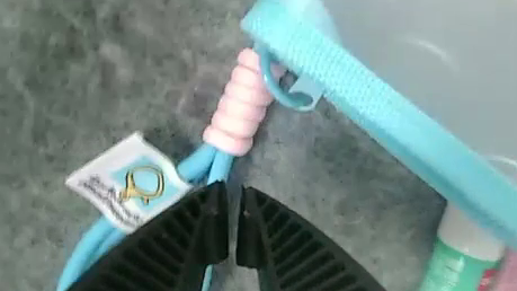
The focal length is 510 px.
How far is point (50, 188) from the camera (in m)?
0.173
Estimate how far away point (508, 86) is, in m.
0.165
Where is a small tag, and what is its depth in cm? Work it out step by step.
Position in the image: (132, 182)
Opposite edges: (96, 206), (168, 158)
Span in the image = √((168 - 96)² + (206 - 158)²) = 87 px
Real span ≈ 2.9 cm
Depth = focal length · real span / span in the image = 510 · 2.9 / 87 = 17.0 cm
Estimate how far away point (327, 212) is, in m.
0.174
